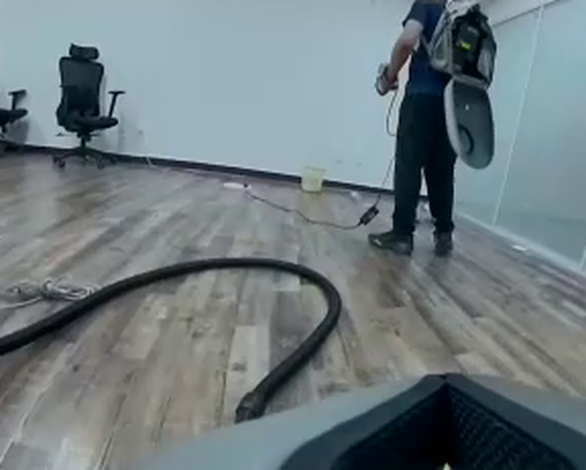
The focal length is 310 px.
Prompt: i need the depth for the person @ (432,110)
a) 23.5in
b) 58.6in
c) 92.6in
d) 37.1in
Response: b

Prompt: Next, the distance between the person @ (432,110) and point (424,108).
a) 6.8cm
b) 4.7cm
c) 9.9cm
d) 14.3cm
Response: b

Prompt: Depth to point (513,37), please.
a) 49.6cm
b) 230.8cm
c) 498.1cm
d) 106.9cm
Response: b

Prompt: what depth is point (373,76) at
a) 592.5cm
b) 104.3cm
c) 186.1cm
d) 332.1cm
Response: d

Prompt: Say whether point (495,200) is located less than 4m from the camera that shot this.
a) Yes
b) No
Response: a

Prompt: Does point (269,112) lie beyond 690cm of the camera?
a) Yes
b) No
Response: b

